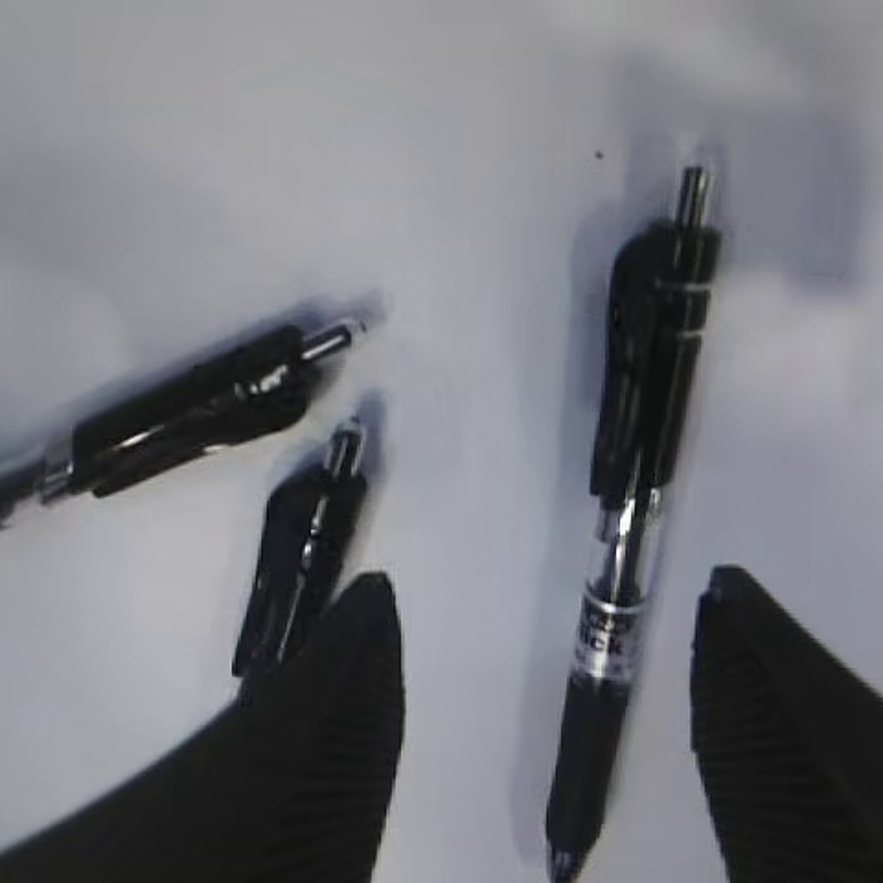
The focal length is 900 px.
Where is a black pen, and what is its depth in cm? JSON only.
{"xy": [311, 514], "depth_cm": 15.8}
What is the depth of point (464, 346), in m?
0.155
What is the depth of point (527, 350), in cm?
15.4
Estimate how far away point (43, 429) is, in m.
0.166
